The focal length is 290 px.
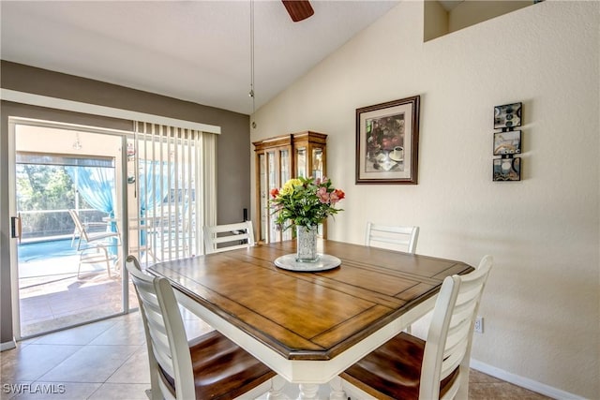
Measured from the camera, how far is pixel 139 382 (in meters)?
1.99

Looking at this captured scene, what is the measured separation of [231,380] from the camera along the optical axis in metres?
1.19

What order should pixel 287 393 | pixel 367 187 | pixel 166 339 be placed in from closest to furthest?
pixel 166 339, pixel 287 393, pixel 367 187

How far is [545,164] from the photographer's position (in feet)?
6.12

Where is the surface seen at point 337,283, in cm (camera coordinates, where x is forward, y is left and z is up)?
(137, -18, -40)

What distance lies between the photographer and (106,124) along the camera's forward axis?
2791 mm

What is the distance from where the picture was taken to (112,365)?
2.16m

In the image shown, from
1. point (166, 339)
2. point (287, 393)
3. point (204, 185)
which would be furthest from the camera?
point (204, 185)

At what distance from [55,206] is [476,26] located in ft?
12.6

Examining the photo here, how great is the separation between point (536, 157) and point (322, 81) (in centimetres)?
208

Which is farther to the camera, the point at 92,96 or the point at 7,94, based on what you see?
the point at 92,96

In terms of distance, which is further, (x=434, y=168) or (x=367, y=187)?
(x=367, y=187)

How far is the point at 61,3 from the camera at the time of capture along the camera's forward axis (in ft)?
6.25

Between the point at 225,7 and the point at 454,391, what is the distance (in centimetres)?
278

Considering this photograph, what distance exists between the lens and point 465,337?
1196 millimetres

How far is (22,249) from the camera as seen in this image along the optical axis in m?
2.49

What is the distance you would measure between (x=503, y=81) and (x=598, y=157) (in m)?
0.74

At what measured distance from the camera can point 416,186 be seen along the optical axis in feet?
8.12

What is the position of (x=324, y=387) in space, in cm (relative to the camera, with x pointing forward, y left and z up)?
(200, -17, -130)

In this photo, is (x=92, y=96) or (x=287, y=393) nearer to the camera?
(x=287, y=393)

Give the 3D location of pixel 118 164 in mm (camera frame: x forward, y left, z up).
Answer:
(2965, 1860, 365)

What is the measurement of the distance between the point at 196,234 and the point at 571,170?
11.3 ft

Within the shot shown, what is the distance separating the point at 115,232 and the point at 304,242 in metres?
2.37
